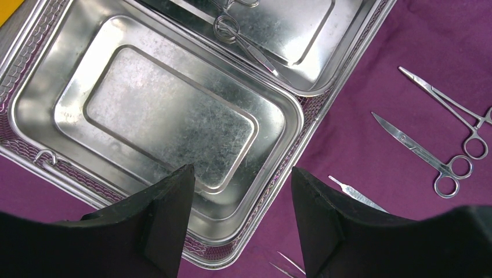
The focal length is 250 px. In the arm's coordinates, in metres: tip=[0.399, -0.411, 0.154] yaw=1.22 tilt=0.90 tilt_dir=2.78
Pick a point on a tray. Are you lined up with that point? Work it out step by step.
Tray: pixel (304, 32)
Going straight down, the gripper lands at: (242, 160)
Error right in the picture ≈ 0.068 m
Error up in the picture ≈ 0.139 m
Picture right, in the arm's axes = (cos(yaw), sin(yaw)) = (cos(1.22), sin(1.22)) = (0.344, 0.939)
Picture up, in the arm's axes = (-sin(yaw), cos(yaw)) = (-0.939, 0.344)
Move = error right × picture right + error up × picture up = 0.068 × (0.344, 0.939) + 0.139 × (-0.939, 0.344) = (-0.107, 0.112) m
Goal = tip + move = (0.399, -0.411) + (-0.107, 0.112) = (0.292, -0.299) m
Distance to move = √((-0.107)² + 0.112²) = 0.155 m
Lined up (within 0.02 m)? 0.155 ≥ 0.02, so no
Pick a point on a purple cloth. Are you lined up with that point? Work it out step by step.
Purple cloth: pixel (433, 39)
Going straight down, the gripper lands at: (242, 160)
Error right in the picture ≈ 0.214 m
Error up in the picture ≈ 0.135 m
Picture right, in the arm's axes = (cos(yaw), sin(yaw)) = (cos(1.22), sin(1.22)) = (0.344, 0.939)
Picture up, in the arm's axes = (-sin(yaw), cos(yaw)) = (-0.939, 0.344)
Move = error right × picture right + error up × picture up = 0.214 × (0.344, 0.939) + 0.135 × (-0.939, 0.344) = (-0.053, 0.247) m
Goal = tip + move = (0.399, -0.411) + (-0.053, 0.247) = (0.346, -0.164) m
Distance to move = √((-0.053)² + 0.247²) = 0.253 m
Lined up (within 0.02 m)? 0.253 ≥ 0.02, so no
